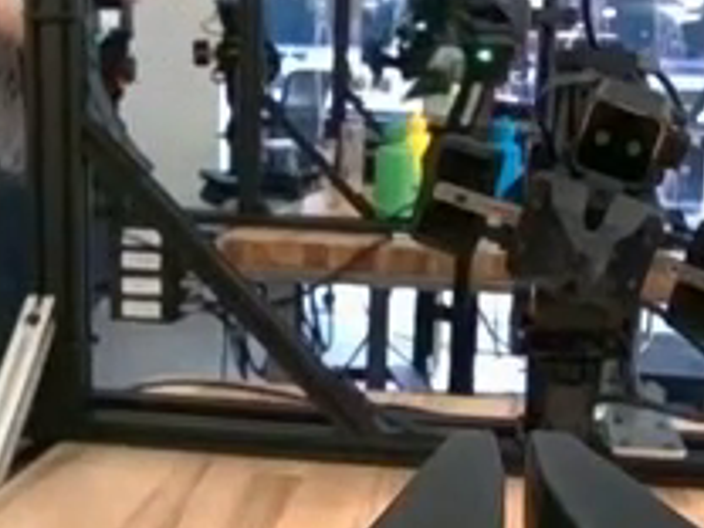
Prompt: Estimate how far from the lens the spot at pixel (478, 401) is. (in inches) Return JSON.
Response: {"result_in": 35.5}

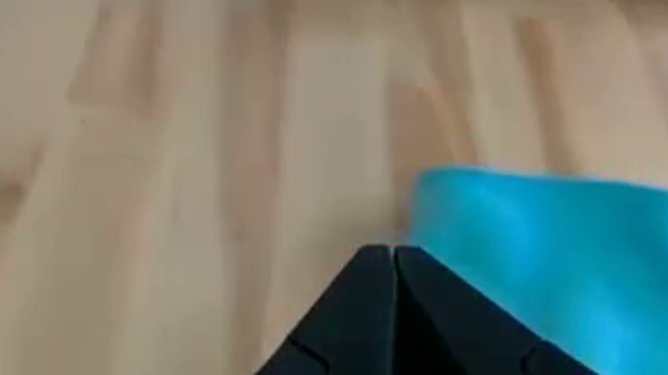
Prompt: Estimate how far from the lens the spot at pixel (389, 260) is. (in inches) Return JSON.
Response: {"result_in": 4.0}

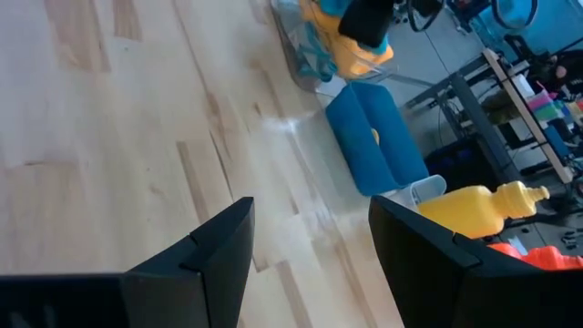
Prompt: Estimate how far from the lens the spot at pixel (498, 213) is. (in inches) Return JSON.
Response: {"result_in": 15.8}

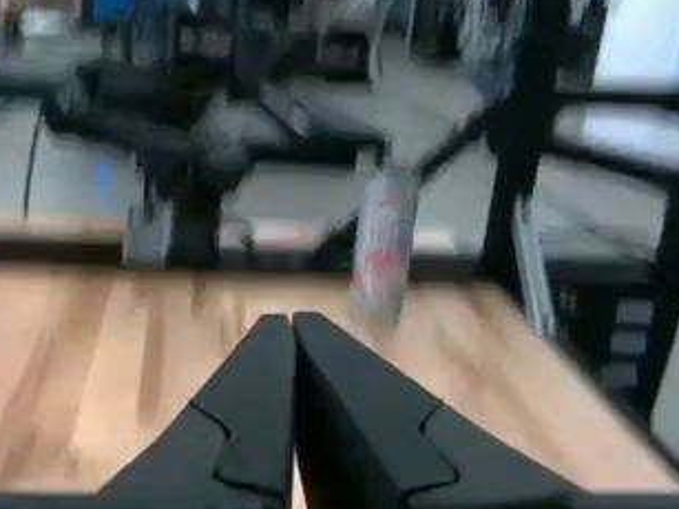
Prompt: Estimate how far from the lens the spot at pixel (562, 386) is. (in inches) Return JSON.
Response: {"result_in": 27.3}

